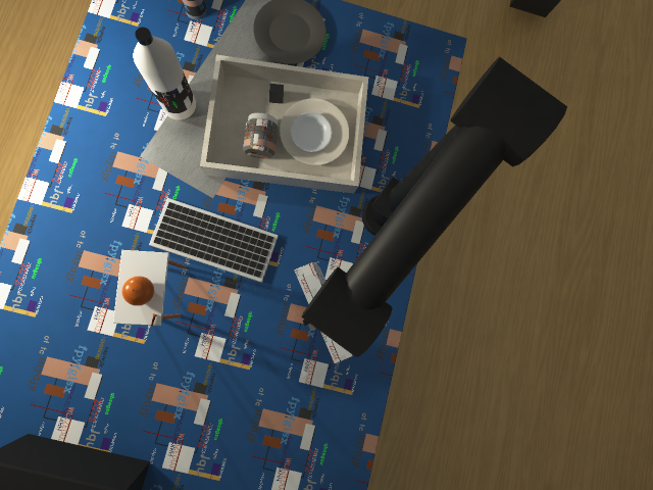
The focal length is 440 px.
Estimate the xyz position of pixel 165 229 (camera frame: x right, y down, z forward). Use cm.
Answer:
(-41.0, -4.0, 111.8)

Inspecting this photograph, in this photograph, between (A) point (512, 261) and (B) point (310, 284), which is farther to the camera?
(A) point (512, 261)

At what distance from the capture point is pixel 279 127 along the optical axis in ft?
3.918

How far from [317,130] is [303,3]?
374mm

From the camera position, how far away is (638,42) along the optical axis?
2.072 m

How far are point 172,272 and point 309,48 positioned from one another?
2.352 ft

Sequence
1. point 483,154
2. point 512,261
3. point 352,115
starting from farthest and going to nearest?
point 512,261 → point 352,115 → point 483,154

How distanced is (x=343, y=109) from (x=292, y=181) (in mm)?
265

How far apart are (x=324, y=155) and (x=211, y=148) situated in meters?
0.298

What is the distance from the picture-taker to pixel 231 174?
1.126 metres

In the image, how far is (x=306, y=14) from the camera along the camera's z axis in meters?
1.240

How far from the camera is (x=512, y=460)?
5.756ft

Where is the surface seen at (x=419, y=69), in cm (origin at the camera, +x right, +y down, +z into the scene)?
(26.9, -50.4, 126.2)

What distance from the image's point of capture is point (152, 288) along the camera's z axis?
0.882 meters

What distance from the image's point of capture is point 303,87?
1.216 m

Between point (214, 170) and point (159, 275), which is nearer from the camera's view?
point (159, 275)

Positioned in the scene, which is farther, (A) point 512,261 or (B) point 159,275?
(A) point 512,261

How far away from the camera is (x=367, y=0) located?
6.438ft

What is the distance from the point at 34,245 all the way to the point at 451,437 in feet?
5.203

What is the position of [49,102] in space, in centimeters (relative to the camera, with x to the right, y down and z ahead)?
(-111.6, -57.3, 176.3)

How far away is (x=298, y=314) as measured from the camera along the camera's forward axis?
113.5cm

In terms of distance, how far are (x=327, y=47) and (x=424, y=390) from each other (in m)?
1.315

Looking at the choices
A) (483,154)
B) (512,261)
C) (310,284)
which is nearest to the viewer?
(483,154)
